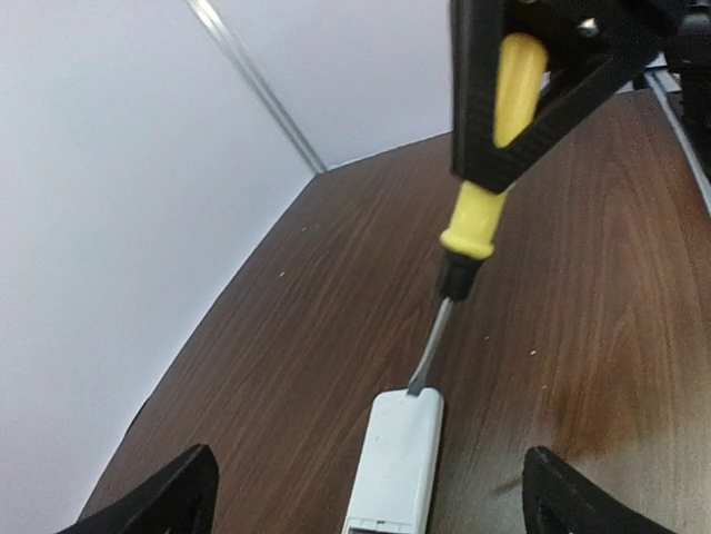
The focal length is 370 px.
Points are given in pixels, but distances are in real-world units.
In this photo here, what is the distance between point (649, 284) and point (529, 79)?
0.217 m

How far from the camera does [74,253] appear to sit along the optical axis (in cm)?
47.4

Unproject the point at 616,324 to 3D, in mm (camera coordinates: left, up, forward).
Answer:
(-177, -33, 223)

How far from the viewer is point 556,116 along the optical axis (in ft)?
0.320

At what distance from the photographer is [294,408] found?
0.338 meters

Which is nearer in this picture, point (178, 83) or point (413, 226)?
point (413, 226)

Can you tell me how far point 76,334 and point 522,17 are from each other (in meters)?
0.653

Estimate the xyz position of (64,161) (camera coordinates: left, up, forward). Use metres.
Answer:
(0.494, 0.191, 0.458)

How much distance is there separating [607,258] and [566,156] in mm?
183

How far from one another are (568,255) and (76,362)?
2.205ft

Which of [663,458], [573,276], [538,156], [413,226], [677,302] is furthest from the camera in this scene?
[413,226]

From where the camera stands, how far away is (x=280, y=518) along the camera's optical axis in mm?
253

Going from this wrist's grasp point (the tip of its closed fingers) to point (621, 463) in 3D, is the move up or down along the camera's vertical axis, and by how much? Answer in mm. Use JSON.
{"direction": "down", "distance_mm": 52}

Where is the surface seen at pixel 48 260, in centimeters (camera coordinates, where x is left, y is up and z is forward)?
(49.5, 2.7, 43.9)

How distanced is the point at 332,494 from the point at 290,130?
2.539 ft

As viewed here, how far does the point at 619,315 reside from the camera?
0.741 ft

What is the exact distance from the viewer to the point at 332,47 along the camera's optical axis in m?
0.628

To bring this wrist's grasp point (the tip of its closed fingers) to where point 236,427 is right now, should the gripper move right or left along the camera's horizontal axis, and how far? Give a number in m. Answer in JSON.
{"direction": "left", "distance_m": 0.139}

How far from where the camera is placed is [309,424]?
31.5 centimetres

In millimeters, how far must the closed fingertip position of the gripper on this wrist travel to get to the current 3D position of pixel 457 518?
148

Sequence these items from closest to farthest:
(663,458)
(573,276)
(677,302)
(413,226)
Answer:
(663,458) < (677,302) < (573,276) < (413,226)

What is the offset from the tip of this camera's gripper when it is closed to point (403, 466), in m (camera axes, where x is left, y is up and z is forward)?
(-0.024, -0.069, 0.129)

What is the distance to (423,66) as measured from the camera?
0.586 meters

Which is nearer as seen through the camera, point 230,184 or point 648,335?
point 648,335

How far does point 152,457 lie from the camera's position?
400 millimetres

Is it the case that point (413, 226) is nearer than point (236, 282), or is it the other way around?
point (413, 226)

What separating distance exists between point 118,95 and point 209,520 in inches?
28.41
